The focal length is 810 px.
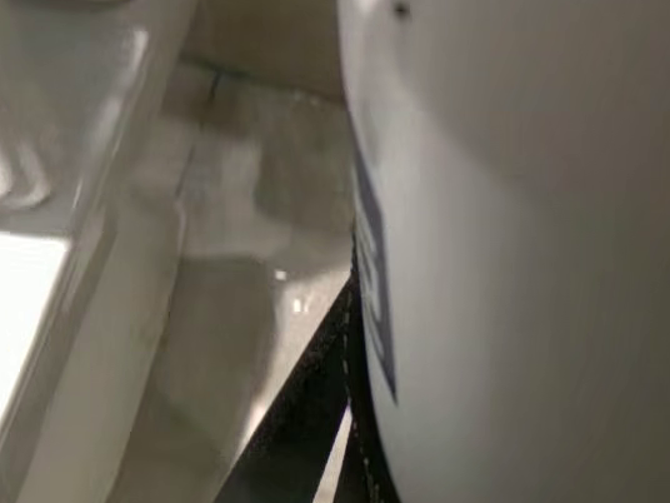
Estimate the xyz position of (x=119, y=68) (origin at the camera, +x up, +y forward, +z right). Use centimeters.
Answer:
(6.5, 31.7, -7.5)

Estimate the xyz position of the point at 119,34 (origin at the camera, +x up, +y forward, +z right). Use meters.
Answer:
(0.077, 0.316, -0.074)

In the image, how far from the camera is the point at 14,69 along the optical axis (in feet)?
0.86

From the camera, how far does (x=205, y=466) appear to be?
2.310 ft

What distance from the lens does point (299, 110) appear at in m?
0.85

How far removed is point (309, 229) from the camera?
2.616ft

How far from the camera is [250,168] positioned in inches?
32.33

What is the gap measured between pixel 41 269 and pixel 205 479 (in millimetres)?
425

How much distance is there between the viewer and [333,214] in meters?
0.81

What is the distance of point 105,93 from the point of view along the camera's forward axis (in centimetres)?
31.4

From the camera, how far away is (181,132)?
2.739ft

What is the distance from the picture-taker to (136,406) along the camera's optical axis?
2.357 ft

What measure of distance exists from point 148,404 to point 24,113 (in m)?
0.49

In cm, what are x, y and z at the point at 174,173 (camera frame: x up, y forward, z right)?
(7.2, 81.5, -14.6)
